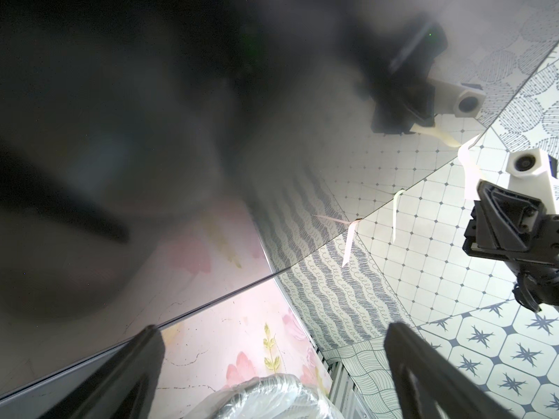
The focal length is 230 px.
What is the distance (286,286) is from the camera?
77.0cm

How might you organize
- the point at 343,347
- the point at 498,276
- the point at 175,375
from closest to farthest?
the point at 175,375
the point at 498,276
the point at 343,347

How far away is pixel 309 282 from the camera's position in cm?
72.6

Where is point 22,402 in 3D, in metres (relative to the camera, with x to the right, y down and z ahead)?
(-0.171, 0.121, 0.156)

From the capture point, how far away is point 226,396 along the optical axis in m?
0.182

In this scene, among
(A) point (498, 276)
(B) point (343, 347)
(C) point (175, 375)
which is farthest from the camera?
(B) point (343, 347)

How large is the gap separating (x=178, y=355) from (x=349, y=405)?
1.769ft

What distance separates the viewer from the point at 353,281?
25.98 inches

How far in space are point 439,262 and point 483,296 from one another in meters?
0.104

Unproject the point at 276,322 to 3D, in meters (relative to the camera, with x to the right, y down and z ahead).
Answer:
(-0.009, 0.268, 0.606)

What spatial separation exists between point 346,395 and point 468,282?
443 mm

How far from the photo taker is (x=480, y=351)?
55.4 cm

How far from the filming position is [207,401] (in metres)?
0.191

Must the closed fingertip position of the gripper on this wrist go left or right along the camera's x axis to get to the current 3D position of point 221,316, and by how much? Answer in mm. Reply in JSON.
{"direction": "left", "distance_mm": 121}

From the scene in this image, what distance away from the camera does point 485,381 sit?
564mm

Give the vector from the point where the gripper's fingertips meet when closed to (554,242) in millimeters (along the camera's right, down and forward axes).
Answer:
(299, -15, 164)

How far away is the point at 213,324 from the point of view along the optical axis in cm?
47.6

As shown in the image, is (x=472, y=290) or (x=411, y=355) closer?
(x=411, y=355)

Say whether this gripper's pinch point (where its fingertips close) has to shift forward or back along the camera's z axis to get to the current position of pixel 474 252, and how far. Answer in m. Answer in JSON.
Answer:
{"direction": "forward", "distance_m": 0.232}

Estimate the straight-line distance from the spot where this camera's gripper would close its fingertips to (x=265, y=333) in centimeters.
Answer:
51.9

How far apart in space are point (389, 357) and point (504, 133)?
553mm

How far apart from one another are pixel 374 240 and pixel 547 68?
42.1cm

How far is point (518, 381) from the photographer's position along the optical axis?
53.4 centimetres

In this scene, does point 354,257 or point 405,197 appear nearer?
point 405,197

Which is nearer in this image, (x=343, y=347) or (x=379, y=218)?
(x=379, y=218)

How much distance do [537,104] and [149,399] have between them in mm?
652

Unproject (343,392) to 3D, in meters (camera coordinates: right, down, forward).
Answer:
(0.180, 0.486, 0.681)
